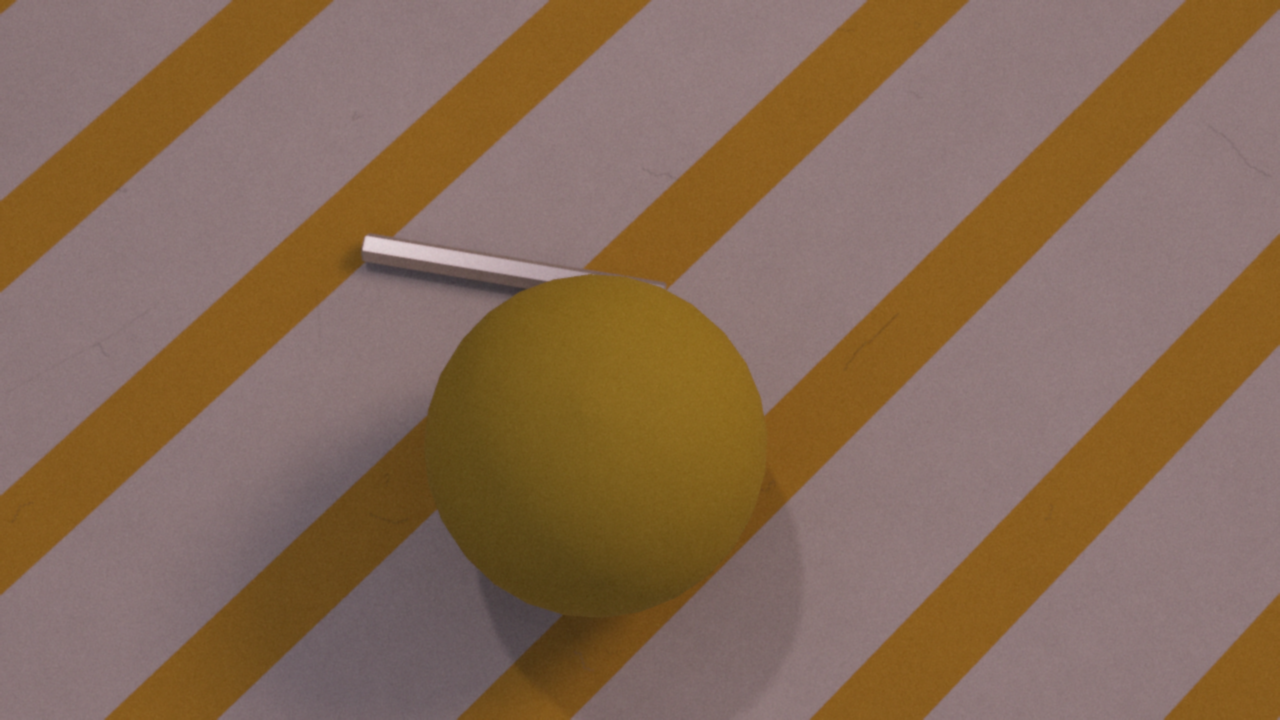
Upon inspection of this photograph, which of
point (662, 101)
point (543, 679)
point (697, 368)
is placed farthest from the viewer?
point (662, 101)

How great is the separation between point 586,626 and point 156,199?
94 millimetres

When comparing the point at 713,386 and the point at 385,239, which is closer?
the point at 713,386

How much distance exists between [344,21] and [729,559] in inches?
4.13

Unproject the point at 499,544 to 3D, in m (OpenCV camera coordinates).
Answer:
(-0.018, 0.023, 0.226)

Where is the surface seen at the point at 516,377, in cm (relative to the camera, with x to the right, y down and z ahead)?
(-1.5, 0.2, 22.3)

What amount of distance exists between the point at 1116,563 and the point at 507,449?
0.318 feet

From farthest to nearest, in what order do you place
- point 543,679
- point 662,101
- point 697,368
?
point 662,101, point 543,679, point 697,368

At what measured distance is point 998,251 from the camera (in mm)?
273

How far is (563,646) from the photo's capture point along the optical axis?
259 mm

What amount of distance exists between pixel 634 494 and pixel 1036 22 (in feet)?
0.373

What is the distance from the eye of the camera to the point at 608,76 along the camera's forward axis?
0.921 ft

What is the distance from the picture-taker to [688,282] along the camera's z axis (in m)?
0.272

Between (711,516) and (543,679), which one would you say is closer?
(711,516)

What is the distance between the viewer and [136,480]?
0.265 m

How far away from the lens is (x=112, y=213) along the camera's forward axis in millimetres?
275

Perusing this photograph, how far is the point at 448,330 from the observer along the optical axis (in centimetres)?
27.1

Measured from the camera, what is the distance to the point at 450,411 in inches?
9.02

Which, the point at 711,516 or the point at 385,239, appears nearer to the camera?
the point at 711,516

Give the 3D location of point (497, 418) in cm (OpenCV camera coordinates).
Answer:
(-1.8, 0.7, 22.3)

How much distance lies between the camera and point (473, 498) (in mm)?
226

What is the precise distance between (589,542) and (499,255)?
0.064 metres

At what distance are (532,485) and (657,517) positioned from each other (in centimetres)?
1.6
